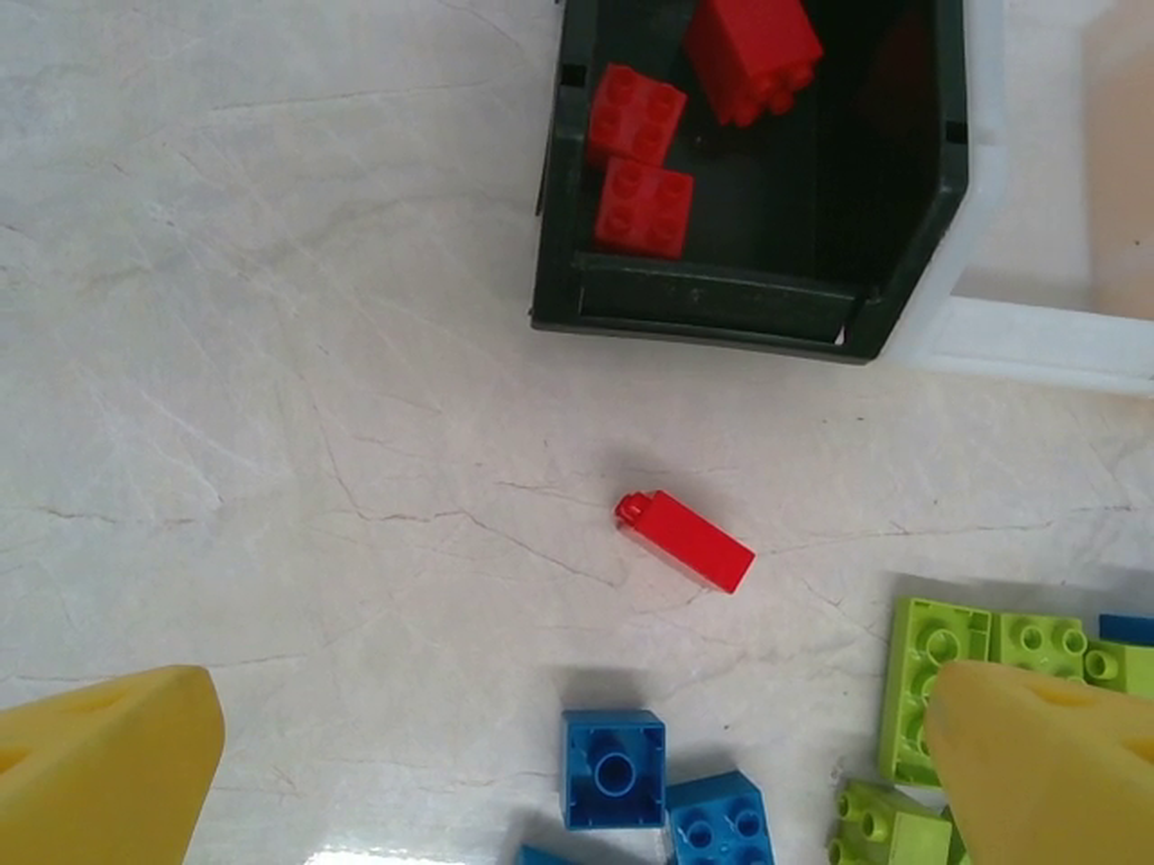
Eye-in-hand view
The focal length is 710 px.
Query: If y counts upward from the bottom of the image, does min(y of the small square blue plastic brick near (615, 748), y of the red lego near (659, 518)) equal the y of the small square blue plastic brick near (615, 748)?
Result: yes
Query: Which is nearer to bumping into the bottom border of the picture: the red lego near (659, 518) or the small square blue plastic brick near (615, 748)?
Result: the small square blue plastic brick
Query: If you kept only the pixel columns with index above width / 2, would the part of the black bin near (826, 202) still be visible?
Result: yes
